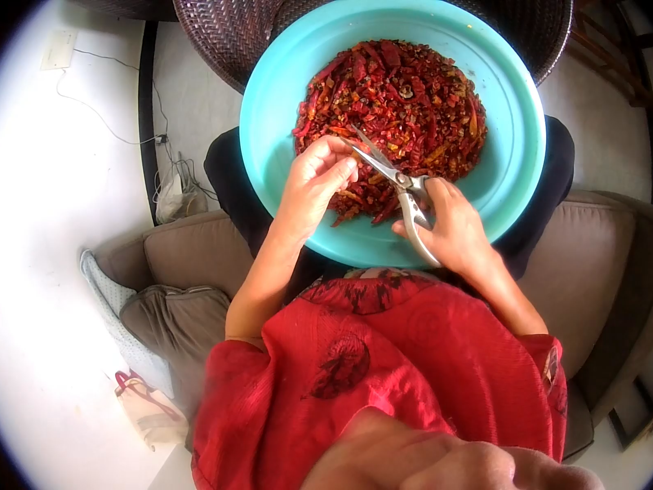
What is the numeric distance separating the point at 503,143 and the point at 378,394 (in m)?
0.335

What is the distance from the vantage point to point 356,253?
36.0 cm

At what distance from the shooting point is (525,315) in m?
0.264

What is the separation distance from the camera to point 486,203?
0.997 feet

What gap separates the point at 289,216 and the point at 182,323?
530mm

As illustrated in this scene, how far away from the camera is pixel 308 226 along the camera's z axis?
0.272 m

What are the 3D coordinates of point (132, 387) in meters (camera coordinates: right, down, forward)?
(-0.803, 0.565, 0.662)

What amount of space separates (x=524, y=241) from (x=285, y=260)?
360 millimetres

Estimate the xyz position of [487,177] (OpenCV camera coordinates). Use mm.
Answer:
(233, -100, 303)

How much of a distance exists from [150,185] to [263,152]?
99.6cm

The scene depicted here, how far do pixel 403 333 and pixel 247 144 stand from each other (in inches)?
10.89

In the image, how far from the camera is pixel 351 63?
0.259 metres

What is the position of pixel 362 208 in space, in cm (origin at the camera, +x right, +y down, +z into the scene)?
(5.4, -5.6, 37.5)

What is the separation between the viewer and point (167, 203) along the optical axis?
2.633ft

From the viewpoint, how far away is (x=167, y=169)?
36.23 inches

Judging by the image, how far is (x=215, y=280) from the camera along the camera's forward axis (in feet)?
1.853

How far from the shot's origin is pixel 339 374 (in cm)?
21.7

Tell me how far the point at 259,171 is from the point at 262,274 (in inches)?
5.00
